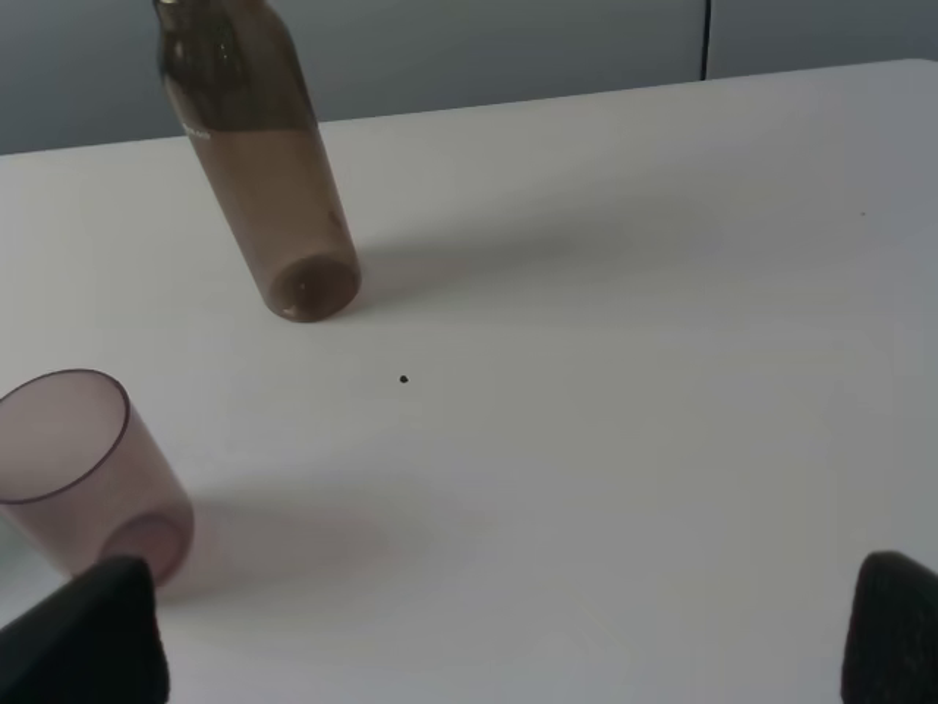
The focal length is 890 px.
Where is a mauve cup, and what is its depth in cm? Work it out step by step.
Pixel: (93, 492)
Edge pixels: (19, 527), (157, 447)
Apparent size = √((157 − 19)² + (527 − 447)²) = 160 px
Real size ≈ 5.9 cm
Depth = focal length × real size / apparent size = 890 × 5.9 / 160 = 32.8 cm
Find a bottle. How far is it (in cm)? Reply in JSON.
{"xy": [229, 65], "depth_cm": 40.1}
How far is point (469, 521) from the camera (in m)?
0.406
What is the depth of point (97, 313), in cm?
54.2
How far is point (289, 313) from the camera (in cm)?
51.5
